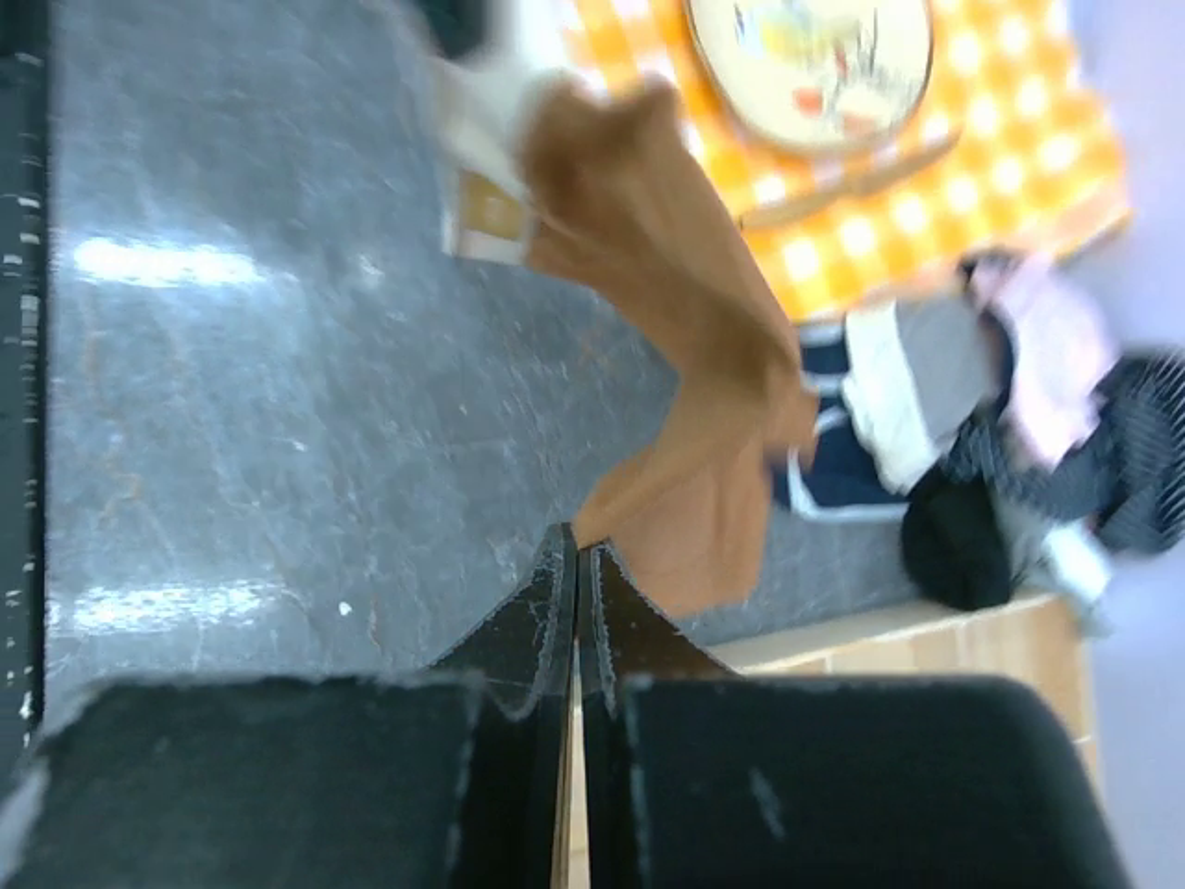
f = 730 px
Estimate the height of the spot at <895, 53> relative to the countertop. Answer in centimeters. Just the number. 1.6
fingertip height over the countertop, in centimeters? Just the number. 30.5
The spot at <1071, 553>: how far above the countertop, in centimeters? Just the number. 5.0
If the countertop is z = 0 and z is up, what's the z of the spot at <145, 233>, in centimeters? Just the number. 0.0
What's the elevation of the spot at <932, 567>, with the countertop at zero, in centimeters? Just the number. 2.4
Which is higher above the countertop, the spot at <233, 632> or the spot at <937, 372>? spot at <937, 372>
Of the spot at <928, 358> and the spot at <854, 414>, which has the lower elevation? spot at <854, 414>
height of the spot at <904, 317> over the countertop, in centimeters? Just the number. 4.6
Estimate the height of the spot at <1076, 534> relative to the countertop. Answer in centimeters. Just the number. 4.9
